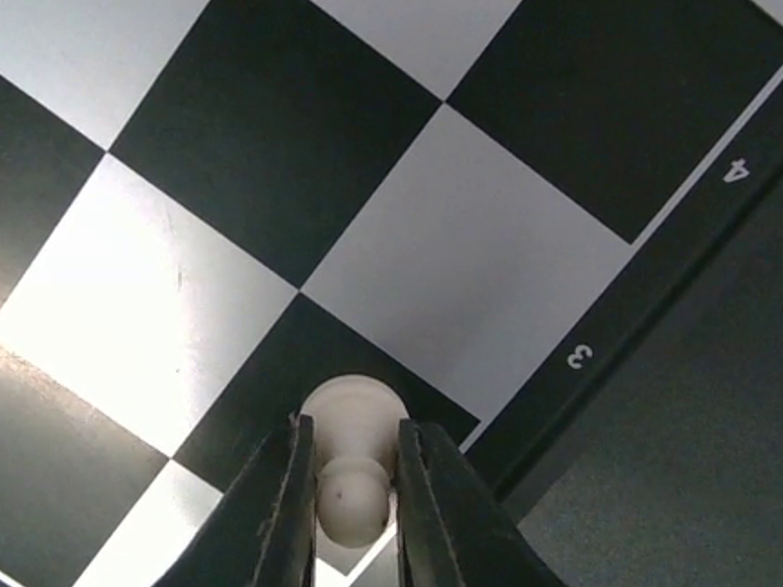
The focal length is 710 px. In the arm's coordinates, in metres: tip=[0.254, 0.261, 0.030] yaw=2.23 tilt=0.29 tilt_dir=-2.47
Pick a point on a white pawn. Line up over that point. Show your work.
White pawn: at (356, 413)
Where the gripper would land: (356, 462)
Error right in the picture ≈ -0.001 m
Error up in the picture ≈ 0.007 m
Picture right, in the arm's axes = (cos(yaw), sin(yaw)) = (cos(2.23), sin(2.23)) = (-0.612, 0.790)
Picture up, in the arm's axes = (-sin(yaw), cos(yaw)) = (-0.790, -0.612)
Move = error right * picture right + error up * picture up = -0.001 * (-0.612, 0.790) + 0.007 * (-0.790, -0.612) = (-0.005, -0.005) m
New position = tip + move = (0.254, 0.261) + (-0.005, -0.005) = (0.249, 0.256) m
Distance to move = sqrt((-0.005)^2 + (-0.005)^2) = 0.007 m
Already lined up (within 0.02 m)? 0.007 < 0.02, so yes
